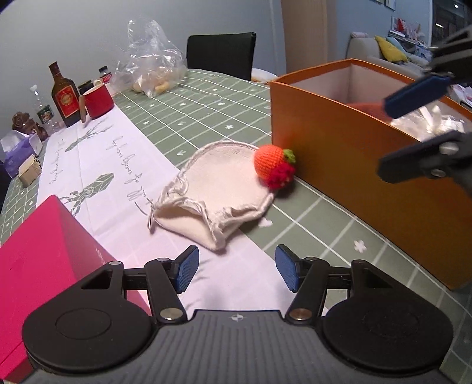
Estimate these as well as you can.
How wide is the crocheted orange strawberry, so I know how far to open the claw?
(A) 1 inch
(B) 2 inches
(B) 2 inches
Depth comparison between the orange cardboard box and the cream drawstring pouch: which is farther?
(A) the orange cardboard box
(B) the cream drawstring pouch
(B) the cream drawstring pouch
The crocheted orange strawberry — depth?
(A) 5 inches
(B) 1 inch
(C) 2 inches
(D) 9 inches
(D) 9 inches
